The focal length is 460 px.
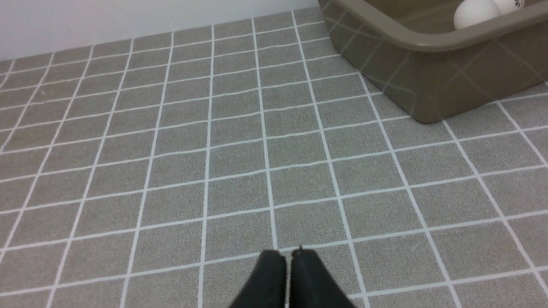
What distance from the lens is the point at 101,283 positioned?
0.292 metres

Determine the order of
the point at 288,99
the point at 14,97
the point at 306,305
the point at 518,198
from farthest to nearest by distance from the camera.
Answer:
the point at 14,97
the point at 288,99
the point at 518,198
the point at 306,305

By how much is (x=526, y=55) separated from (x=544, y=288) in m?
0.170

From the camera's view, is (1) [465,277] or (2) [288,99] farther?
(2) [288,99]

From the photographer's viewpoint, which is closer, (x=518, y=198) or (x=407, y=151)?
(x=518, y=198)

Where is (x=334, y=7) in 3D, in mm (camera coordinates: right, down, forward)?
(51, -124, 396)

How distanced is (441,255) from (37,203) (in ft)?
0.970

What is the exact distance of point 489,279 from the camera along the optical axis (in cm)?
25.8

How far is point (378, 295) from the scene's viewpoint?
259 mm

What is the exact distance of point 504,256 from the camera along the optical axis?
10.56 inches

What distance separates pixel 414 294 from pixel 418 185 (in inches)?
3.43

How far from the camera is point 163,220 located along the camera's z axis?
1.074ft

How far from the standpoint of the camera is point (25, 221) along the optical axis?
1.132 feet

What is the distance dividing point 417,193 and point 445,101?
80 mm

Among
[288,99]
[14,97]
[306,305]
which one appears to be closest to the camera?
[306,305]

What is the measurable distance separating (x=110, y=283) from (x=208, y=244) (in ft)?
0.213

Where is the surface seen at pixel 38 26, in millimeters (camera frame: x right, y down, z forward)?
(-268, -145, 537)

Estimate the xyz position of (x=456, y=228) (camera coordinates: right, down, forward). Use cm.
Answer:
(11.4, 4.7, 28.8)

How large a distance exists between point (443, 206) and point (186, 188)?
0.602ft

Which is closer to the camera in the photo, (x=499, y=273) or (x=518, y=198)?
(x=499, y=273)

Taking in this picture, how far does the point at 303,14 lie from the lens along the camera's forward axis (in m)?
0.554

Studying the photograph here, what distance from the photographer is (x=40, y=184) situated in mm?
376

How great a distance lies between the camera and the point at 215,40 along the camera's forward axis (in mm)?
533
